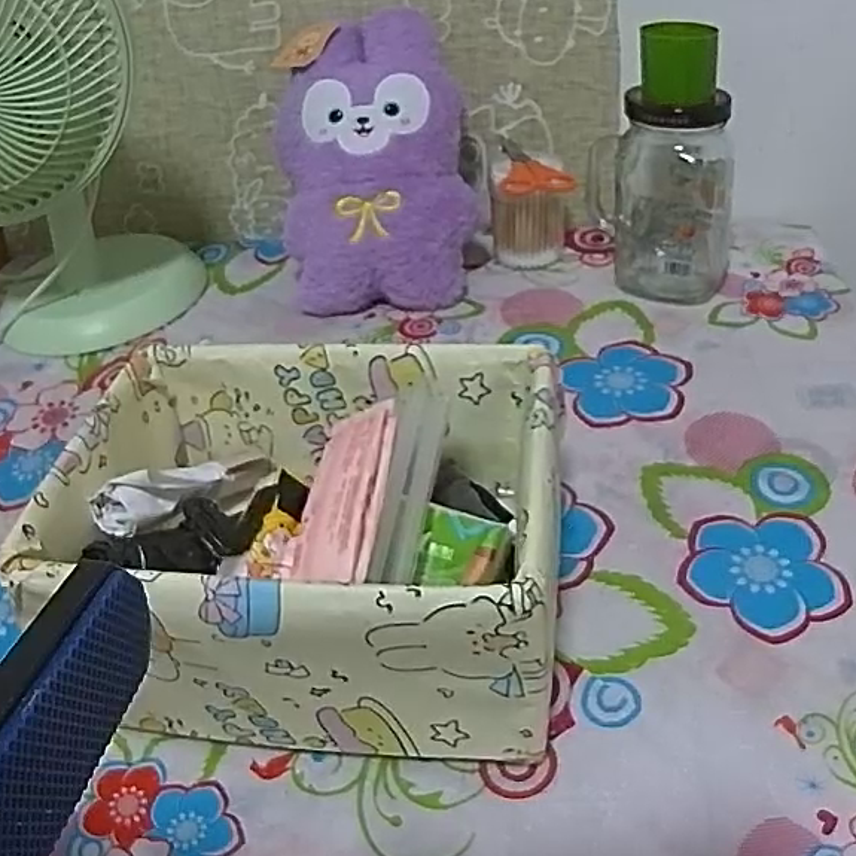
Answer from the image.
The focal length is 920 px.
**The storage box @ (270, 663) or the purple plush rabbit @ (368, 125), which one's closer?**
storage box

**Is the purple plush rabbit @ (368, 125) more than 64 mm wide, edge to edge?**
Yes.

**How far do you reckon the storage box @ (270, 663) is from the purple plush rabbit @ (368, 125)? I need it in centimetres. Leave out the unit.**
41.1

